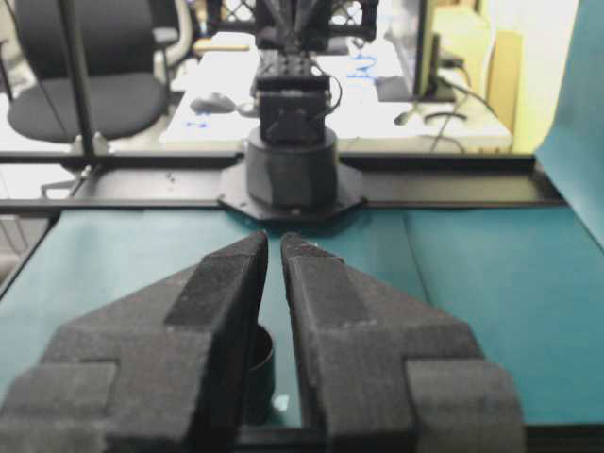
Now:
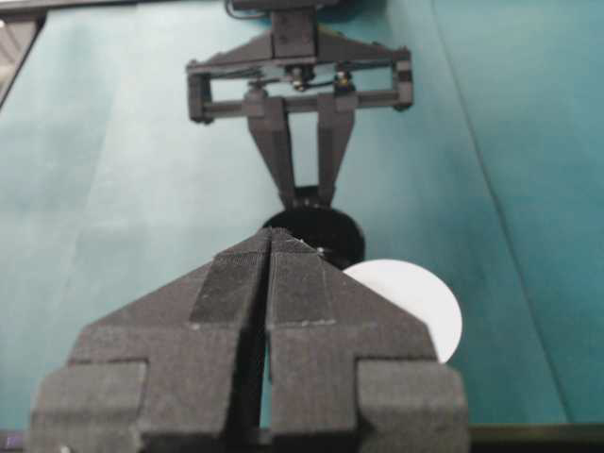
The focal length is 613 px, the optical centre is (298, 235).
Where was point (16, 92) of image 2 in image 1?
[23, 278]
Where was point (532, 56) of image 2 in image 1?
[497, 274]
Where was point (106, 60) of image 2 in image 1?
[110, 256]
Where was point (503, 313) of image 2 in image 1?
out of view
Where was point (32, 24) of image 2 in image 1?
[45, 220]
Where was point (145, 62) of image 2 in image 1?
[147, 260]
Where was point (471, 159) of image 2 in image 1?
hidden
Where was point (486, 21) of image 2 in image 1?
[455, 242]
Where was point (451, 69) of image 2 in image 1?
[424, 281]
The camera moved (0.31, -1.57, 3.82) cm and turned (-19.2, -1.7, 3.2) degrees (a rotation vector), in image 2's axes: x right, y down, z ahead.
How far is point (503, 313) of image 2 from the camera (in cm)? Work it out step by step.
In image 1: out of view, so can't triangulate
Depth ≈ 42.1 cm
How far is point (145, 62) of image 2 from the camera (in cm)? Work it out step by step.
In image 1: (147, 260)
Lens distortion: small
With the camera's turn undone = (147, 260) rotated by (19.2, 1.7, -3.2) degrees = (156, 58)
Disparity in x = 156 − 145 = 11 px
Pixels from centre = 156 − 298 = -142 px
Depth = (focal length × move right − pixels from centre × move ahead) ÷ disparity = (613 × 0.31 − (-142) × 3.82) ÷ 11 = (190.03 − (-542.44)) ÷ 11 = 732.47 ÷ 11 = 66.6 cm
